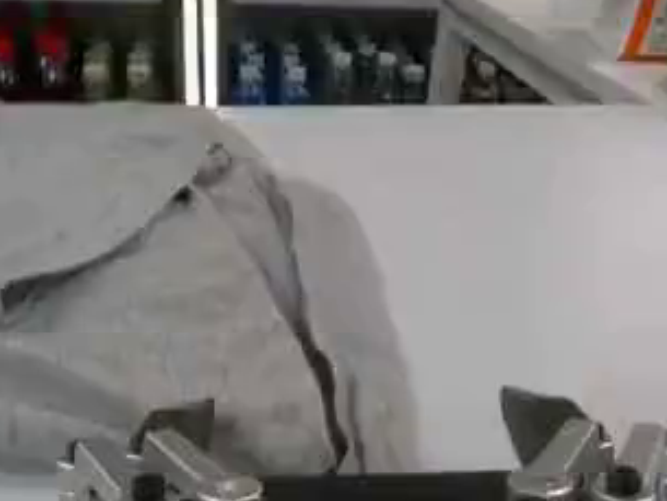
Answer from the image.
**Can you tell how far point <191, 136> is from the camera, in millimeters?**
441 millimeters.

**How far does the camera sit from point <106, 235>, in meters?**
0.338 meters.

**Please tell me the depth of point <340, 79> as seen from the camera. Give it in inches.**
49.8 inches.

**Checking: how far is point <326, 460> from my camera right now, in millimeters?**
232 millimeters.

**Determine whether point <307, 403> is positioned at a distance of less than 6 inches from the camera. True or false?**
False.

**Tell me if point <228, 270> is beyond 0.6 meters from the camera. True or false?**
False.

